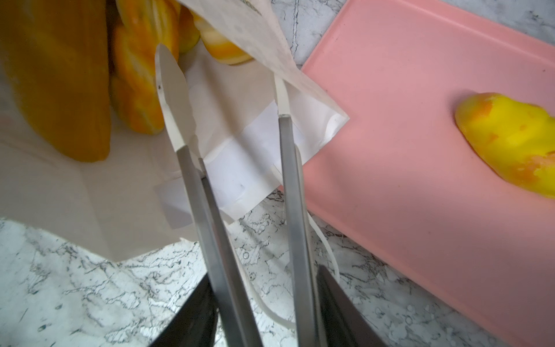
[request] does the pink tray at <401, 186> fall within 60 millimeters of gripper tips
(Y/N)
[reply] N.
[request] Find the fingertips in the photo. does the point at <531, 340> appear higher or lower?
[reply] Lower.
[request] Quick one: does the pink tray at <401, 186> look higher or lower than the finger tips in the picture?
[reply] Higher.
